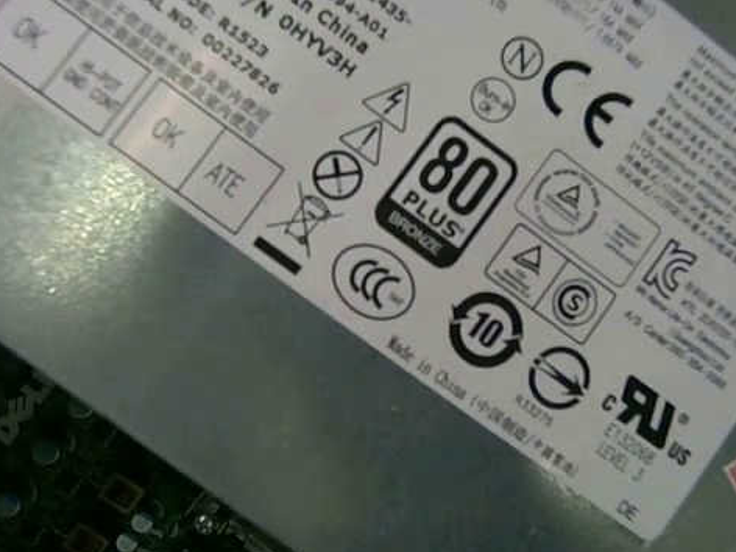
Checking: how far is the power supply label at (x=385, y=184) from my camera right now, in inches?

2.2 in

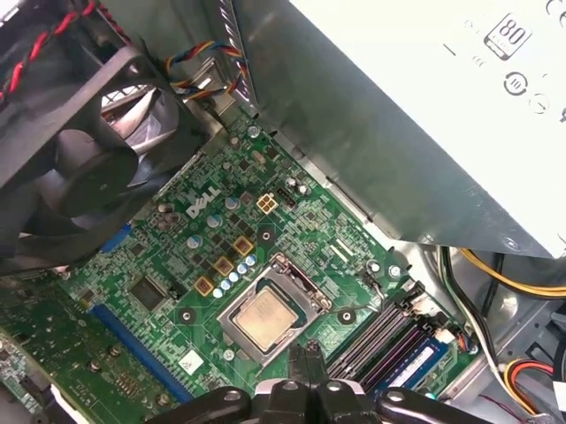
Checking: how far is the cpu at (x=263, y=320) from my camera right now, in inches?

8.8 in

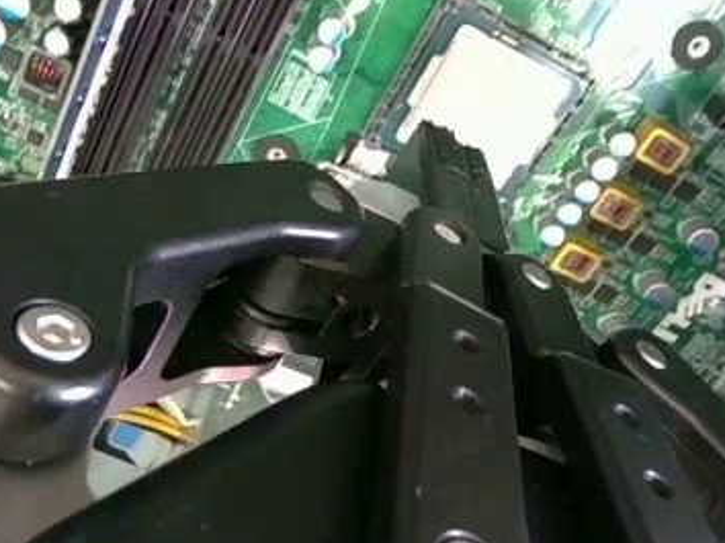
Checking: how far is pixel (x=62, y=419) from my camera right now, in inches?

2.7 in

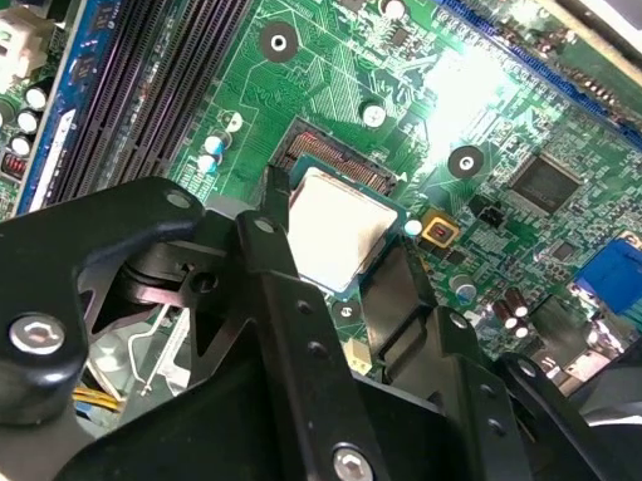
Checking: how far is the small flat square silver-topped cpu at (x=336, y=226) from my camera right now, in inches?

6.0 in

